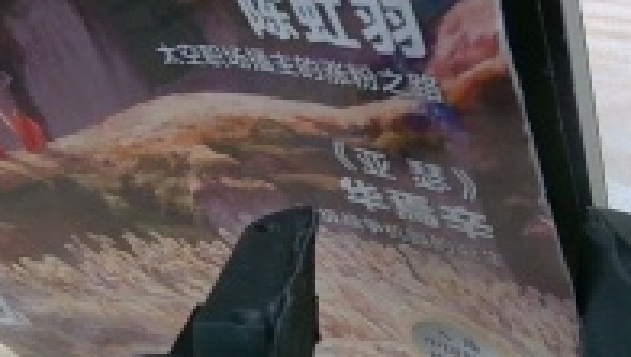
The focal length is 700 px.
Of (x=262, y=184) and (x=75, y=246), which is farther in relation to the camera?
(x=75, y=246)

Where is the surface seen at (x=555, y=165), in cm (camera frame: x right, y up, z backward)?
(3.0, 0.2, -8.6)

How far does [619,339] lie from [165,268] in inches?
4.32

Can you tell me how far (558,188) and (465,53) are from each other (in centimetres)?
2.5

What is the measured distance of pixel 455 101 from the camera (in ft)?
0.26

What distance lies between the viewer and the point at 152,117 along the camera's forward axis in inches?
4.46

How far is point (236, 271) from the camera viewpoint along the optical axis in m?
0.08

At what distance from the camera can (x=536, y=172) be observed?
80 mm

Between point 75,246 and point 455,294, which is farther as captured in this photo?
point 75,246

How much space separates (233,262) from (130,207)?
2.67 inches

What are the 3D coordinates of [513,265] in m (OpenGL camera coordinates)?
(0.027, -0.012, -0.092)

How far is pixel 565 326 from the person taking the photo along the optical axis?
0.10 meters

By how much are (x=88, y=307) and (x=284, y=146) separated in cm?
11.6

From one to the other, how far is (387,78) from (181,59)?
0.03 metres

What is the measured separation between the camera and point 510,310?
10.1cm

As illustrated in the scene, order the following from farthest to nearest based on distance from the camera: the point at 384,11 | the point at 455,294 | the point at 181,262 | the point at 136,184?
the point at 181,262 > the point at 136,184 > the point at 455,294 > the point at 384,11

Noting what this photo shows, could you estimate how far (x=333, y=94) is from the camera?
89mm

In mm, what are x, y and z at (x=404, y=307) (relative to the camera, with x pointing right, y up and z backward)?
(16, -24, -126)

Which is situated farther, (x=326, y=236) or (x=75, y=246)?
(x=75, y=246)

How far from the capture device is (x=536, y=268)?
0.09 metres

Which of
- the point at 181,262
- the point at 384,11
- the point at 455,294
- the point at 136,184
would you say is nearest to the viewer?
the point at 384,11

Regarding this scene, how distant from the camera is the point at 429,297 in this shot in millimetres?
117
